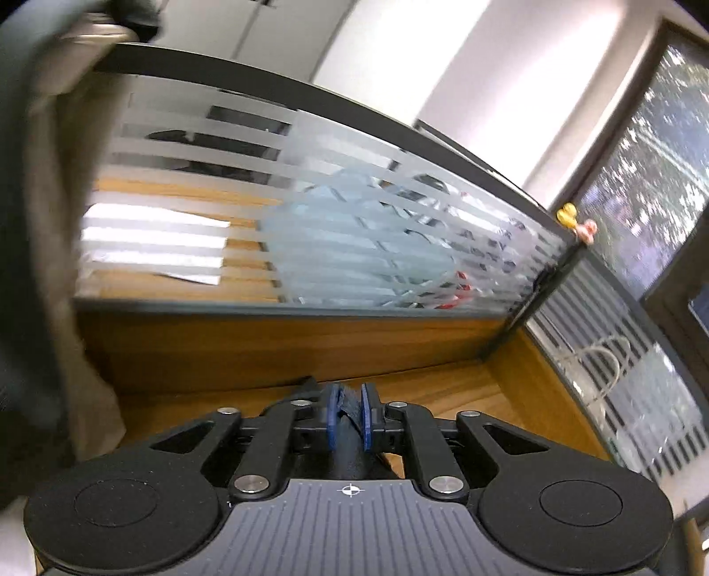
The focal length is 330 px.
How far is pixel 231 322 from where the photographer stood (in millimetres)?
326

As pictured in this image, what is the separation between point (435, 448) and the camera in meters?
0.08

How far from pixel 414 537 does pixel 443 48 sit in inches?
73.91

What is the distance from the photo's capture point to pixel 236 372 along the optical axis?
385 mm

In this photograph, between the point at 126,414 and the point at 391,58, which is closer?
the point at 126,414

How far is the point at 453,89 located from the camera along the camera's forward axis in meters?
1.45

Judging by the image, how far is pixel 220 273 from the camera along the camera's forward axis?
0.961ft

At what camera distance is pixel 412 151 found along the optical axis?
27.9cm

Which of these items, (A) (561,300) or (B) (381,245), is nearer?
(B) (381,245)

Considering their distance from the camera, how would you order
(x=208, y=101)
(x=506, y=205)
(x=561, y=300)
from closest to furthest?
(x=208, y=101), (x=506, y=205), (x=561, y=300)

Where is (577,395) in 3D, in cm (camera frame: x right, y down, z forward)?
(44.0, 17.0, 53.2)

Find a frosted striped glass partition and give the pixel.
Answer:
[309, 221]

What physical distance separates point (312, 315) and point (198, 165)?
0.21 metres

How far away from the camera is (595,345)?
0.51m

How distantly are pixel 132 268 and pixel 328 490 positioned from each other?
26.0 centimetres

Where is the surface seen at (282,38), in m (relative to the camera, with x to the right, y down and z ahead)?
(-0.428, -1.695, 1.599)

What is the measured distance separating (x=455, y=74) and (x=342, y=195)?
1.72 m

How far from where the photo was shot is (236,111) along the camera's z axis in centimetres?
18.8
